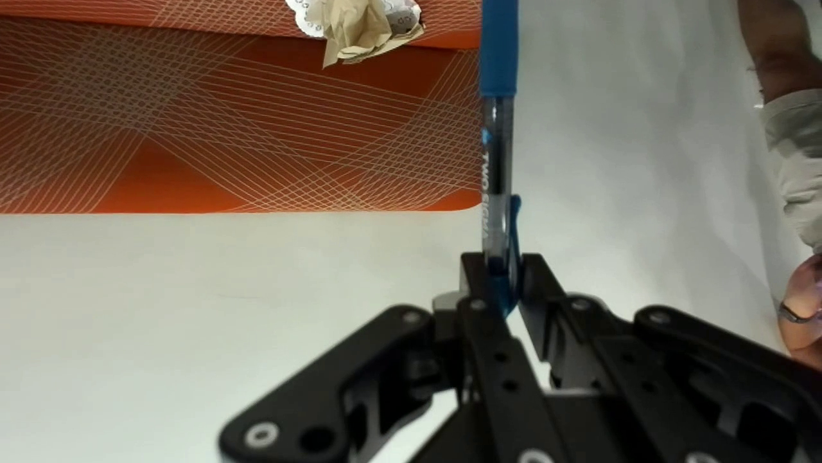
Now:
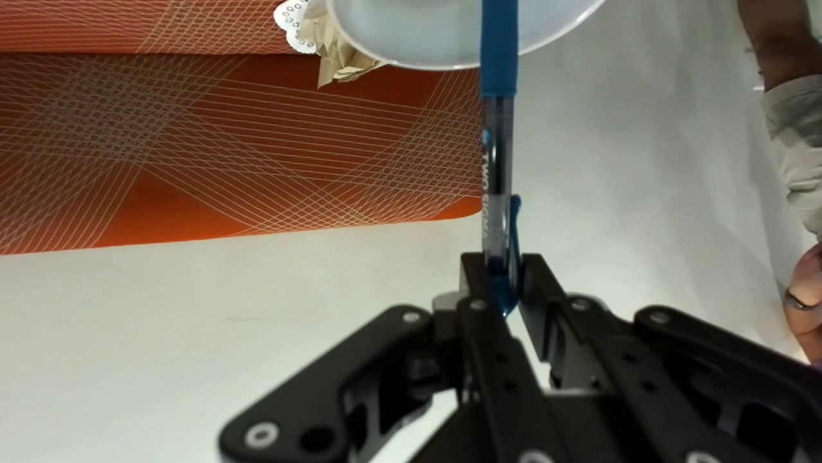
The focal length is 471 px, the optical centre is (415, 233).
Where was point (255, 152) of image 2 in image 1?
[258, 129]
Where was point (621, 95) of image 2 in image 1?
[622, 103]
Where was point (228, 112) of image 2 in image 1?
[234, 88]
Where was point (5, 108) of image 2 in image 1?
[19, 69]
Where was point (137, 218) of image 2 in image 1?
[137, 186]
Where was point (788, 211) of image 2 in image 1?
[785, 224]
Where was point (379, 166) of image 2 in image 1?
[379, 152]
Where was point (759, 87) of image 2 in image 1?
[759, 105]
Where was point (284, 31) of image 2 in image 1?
[293, 11]
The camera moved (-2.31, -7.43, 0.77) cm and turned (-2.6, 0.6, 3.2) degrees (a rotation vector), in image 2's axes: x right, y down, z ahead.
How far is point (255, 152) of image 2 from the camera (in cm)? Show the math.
Match in image 1: (258, 129)
Lens distortion: small
Without the rotation = (258, 129) rotated by (2.6, -0.6, -3.2) degrees = (245, 115)
Parallax in y = 115 - 152 = -37 px
Pixels from centre = 115 - 233 = -118 px
Depth = (focal length * move down - pixels from centre * move ahead) / parallax = (471 * (-7.43) - (-118) * 0.77) / (-37) = (-3499.53 - (-90.86)) / (-37) = -3408.67 / (-37) = 92.1 cm
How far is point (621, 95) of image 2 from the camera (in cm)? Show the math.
Match in image 1: (622, 103)
Lens distortion: small
Without the rotation = (622, 103) rotated by (2.6, -0.6, -3.2) degrees = (611, 69)
Parallax in y = 69 - 95 = -26 px
Pixels from centre = 69 - 233 = -164 px
Depth = (focal length * move down - pixels from centre * move ahead) / parallax = (471 * (-7.43) - (-164) * 0.77) / (-26) = (-3499.53 - (-126.28)) / (-26) = -3373.25 / (-26) = 129.7 cm
